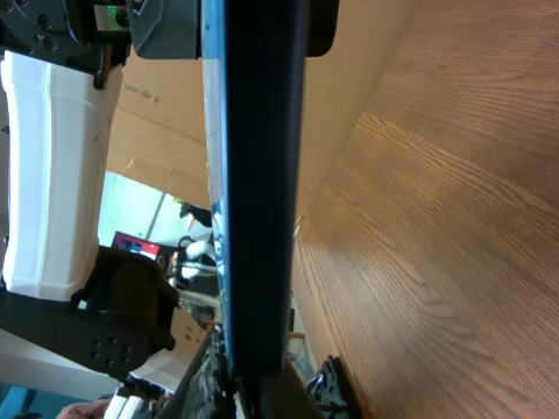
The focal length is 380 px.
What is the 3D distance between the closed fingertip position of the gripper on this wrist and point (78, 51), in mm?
193

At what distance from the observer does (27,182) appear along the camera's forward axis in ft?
0.774

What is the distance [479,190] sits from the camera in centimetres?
50.4

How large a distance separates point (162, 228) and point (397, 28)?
12.299ft

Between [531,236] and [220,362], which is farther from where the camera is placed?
[531,236]

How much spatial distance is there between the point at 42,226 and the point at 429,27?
2.575ft

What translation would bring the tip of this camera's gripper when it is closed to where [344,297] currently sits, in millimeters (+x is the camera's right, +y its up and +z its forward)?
(123, -125, 604)

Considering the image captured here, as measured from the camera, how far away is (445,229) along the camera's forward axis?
1.749 ft

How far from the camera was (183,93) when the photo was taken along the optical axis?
2.829 feet

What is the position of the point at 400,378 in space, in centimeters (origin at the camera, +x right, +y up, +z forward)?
(15.8, -22.3, 50.9)

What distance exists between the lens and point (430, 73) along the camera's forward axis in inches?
27.84

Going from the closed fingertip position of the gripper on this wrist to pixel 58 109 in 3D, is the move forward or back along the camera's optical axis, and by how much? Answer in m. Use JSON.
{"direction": "forward", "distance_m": 0.122}

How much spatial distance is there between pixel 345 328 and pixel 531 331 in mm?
320

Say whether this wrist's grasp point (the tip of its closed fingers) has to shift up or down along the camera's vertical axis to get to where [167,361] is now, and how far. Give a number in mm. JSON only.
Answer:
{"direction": "down", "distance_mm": 98}

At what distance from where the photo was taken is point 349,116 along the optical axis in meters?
0.913

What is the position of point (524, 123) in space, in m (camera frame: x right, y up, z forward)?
(0.297, 0.104, 0.478)

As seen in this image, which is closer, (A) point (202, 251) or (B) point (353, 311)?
(B) point (353, 311)

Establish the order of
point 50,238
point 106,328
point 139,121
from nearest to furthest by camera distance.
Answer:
1. point 50,238
2. point 106,328
3. point 139,121

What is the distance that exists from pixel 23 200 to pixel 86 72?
0.332 ft

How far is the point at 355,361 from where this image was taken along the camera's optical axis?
23.73 inches

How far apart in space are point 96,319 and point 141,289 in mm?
47

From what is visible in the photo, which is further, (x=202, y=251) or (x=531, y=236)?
(x=202, y=251)

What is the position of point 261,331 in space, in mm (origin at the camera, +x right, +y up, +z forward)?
(-3, -21, 66)

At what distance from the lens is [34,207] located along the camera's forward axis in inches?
9.66

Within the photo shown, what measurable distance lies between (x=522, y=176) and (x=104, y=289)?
0.463 m

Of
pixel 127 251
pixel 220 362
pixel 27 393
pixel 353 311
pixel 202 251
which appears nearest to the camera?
pixel 220 362

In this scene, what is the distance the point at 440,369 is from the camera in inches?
18.04
